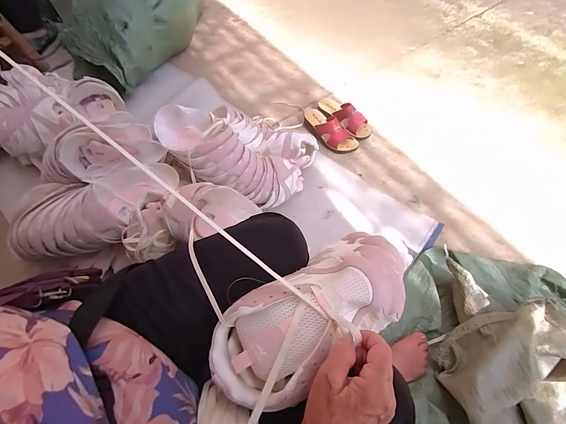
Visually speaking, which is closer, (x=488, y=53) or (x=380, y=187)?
(x=380, y=187)

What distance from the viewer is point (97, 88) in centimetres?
100.1

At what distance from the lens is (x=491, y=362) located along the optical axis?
1.905ft

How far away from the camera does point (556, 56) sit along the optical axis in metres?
1.264

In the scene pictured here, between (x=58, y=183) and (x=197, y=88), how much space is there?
1.980 feet

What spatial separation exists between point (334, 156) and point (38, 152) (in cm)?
92.3

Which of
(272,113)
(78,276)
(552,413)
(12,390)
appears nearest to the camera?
(12,390)

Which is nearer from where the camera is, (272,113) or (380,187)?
(380,187)

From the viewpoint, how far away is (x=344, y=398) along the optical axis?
244 mm

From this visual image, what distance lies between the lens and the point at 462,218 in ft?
2.928

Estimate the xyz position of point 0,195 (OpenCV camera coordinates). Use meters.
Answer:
(-0.938, -0.054, 0.999)

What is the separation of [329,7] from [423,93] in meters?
0.653

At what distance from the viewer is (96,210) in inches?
25.74

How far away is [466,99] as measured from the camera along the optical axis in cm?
118.7

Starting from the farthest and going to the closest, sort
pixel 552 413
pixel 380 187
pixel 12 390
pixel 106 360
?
1. pixel 380 187
2. pixel 552 413
3. pixel 106 360
4. pixel 12 390

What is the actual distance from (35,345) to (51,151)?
67.5 centimetres

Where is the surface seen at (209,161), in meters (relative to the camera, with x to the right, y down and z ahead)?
(-0.179, -0.125, 0.728)

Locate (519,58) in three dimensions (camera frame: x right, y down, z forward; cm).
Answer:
(102.2, -66.3, 126.6)

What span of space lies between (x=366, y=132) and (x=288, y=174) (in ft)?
1.291

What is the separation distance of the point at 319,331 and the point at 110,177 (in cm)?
64.4

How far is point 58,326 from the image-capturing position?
24.6 centimetres

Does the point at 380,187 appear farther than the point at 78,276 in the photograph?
Yes

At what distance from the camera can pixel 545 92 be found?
3.825 ft
